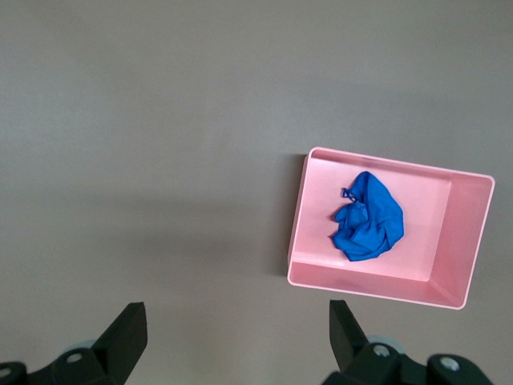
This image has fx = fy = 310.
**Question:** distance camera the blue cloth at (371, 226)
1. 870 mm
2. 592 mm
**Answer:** 2

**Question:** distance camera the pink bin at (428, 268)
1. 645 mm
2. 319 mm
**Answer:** 1

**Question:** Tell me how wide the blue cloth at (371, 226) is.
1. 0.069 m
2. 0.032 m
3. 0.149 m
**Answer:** 3

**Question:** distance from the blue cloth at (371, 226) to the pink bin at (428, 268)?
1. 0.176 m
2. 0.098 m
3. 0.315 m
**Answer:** 1

